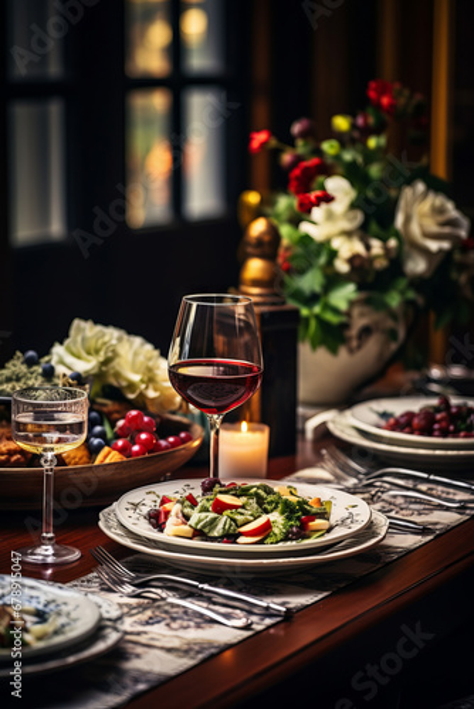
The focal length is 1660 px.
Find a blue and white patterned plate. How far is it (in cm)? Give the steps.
Pixel: (149, 497)
Opposite edges: (118, 516), (368, 522)
Size in pixels = sqrt((368 - 118)^2 + (522 - 516)^2) = 250 px
True size: about 23.9 cm
Depth = focal length * true size / size in pixels = 1660 * 23.9 / 250 = 158.7 cm
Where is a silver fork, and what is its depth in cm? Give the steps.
Pixel: (182, 583)
Opposite edges: (91, 553), (290, 611)
Size in pixels = sqrt((290 - 91)^2 + (611 - 553)^2) = 207 px
True size: about 19.0 cm
Depth = focal length * true size / size in pixels = 1660 * 19.0 / 207 = 152.4 cm
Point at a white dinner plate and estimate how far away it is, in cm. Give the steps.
Pixel: (241, 562)
Opposite edges: (102, 531), (375, 545)
Size in pixels = sqrt((375 - 102)^2 + (545 - 531)^2) = 273 px
True size: about 24.9 cm
Depth = focal length * true size / size in pixels = 1660 * 24.9 / 273 = 151.4 cm
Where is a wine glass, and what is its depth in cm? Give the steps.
Pixel: (216, 358)
Opposite edges: (213, 477), (216, 294)
Size in pixels = sqrt((216 - 213)^2 + (477 - 294)^2) = 183 px
True size: about 18.0 cm
Depth = focal length * true size / size in pixels = 1660 * 18.0 / 183 = 163.3 cm
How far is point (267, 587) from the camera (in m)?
1.495
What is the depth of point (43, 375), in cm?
182.0
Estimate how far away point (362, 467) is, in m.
1.920
